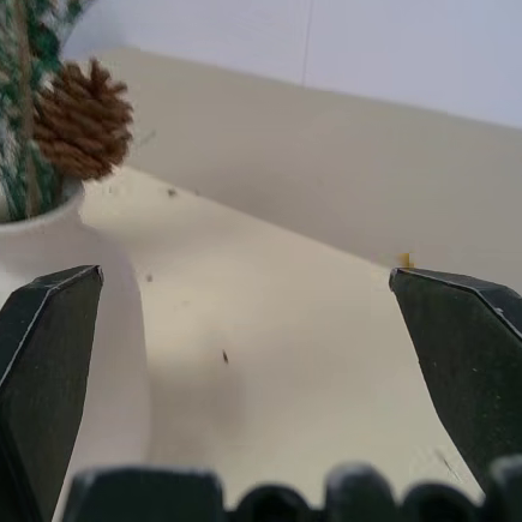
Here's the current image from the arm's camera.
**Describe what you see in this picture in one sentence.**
Your open dark gripper is over a pale surface with a few dark specks, beside a white vase holding greenery and a brown pine cone, with a white wall behind.

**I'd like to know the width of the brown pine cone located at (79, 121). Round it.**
Around 0.03 m, I'd say.

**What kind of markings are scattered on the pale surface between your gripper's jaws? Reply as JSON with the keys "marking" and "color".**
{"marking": "small specks", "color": "dark"}

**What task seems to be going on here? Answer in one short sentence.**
No clear task is visible; your gripper is open with nothing between its jaws.

